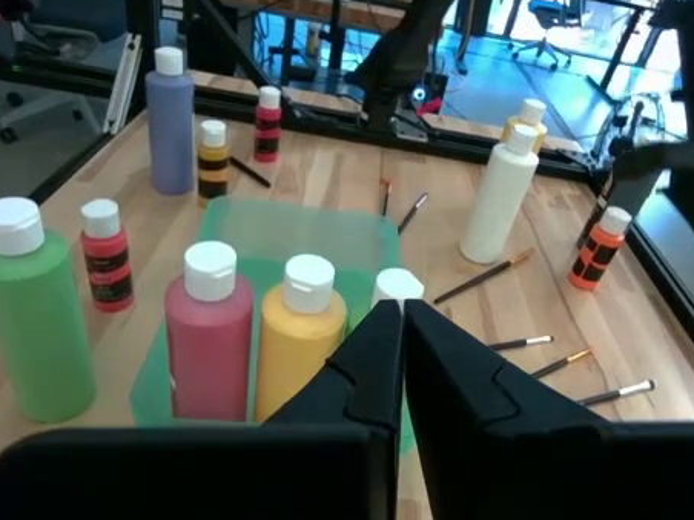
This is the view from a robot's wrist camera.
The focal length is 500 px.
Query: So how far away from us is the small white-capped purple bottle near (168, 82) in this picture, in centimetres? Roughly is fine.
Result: Approx. 52 centimetres
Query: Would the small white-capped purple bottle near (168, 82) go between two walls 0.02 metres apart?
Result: No
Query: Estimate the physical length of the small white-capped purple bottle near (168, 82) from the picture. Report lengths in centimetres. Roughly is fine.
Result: Approx. 17 centimetres
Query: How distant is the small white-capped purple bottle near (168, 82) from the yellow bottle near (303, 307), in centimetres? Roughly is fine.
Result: Approx. 36 centimetres
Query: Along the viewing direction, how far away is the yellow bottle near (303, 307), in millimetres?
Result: Approx. 274 millimetres
